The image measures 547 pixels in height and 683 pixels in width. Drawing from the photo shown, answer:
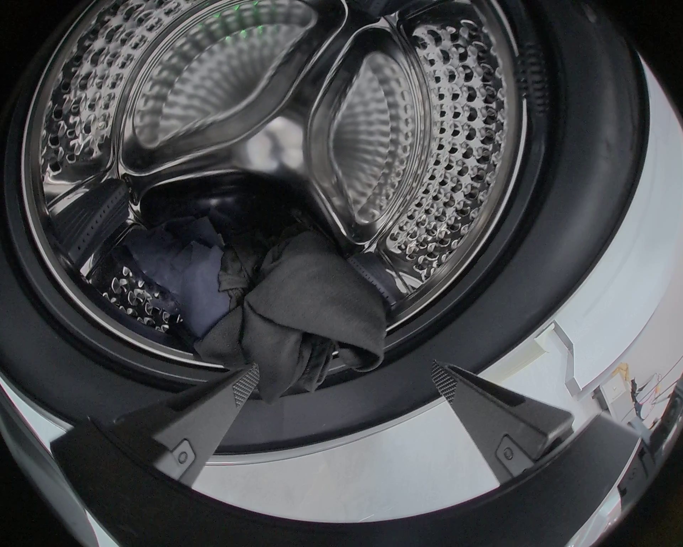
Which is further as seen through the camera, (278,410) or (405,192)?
(405,192)

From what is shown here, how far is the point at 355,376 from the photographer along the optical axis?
0.503ft

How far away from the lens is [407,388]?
0.434 feet

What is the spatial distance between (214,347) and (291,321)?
0.09 m

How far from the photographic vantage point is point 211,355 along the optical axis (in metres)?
0.13

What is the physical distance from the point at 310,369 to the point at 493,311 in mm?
150

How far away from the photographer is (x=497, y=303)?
106 millimetres

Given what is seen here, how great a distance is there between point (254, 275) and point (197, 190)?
175mm

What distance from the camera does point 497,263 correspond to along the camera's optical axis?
11.1cm

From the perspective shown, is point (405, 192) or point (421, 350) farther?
point (405, 192)

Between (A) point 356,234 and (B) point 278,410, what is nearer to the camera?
(B) point 278,410

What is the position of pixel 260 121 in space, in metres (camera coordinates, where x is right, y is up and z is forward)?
(-0.098, 0.182, 0.171)

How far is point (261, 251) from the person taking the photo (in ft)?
0.62

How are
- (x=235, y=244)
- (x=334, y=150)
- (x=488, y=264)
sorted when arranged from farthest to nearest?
(x=334, y=150), (x=235, y=244), (x=488, y=264)

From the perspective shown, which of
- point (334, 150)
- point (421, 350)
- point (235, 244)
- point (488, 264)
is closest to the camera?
point (488, 264)

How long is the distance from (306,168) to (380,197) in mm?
146

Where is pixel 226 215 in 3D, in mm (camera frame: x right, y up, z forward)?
(-183, 90, 257)

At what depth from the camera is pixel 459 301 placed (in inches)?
5.35

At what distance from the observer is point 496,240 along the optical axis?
11.2 cm

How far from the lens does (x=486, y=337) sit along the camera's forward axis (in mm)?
111

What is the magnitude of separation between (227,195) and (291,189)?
0.10m

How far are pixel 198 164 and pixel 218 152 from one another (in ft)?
0.11

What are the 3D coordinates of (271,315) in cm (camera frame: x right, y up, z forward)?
(-4.5, -2.7, 11.2)
